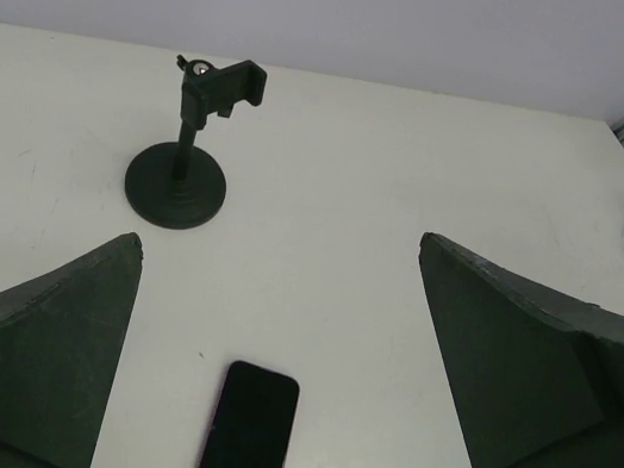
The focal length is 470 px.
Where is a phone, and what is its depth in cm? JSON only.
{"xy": [251, 425], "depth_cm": 40.6}
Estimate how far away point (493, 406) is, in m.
0.097
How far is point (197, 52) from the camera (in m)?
0.672
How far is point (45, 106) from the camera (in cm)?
54.3
